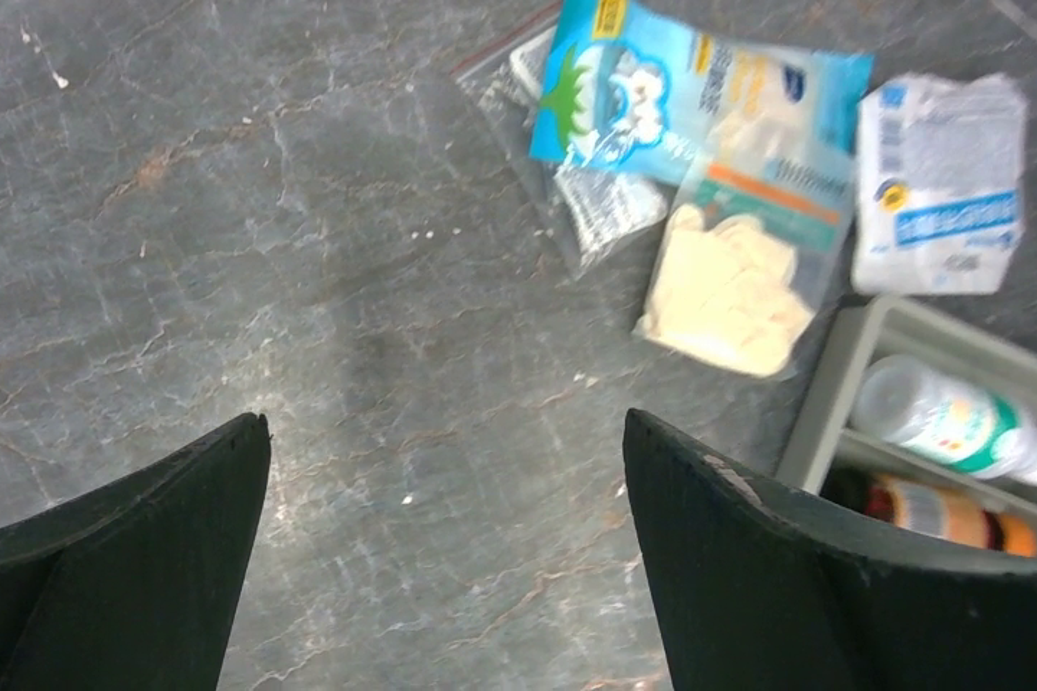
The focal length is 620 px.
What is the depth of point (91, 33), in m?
0.287
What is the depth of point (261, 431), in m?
0.143
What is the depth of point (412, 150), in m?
0.306
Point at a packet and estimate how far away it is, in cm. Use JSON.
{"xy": [647, 78], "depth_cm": 29.1}
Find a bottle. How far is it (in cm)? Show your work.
Position in the image: (932, 413)
Edges: (930, 458), (961, 382)
Size in pixels = √((961 − 930)² + (458 − 382)²) = 82 px
True size ≈ 3.9 cm
Distance from the camera = focal length × true size / size in pixels = 620 × 3.9 / 82 = 29.5 cm
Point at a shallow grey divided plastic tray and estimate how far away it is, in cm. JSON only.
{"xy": [889, 327], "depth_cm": 31.7}
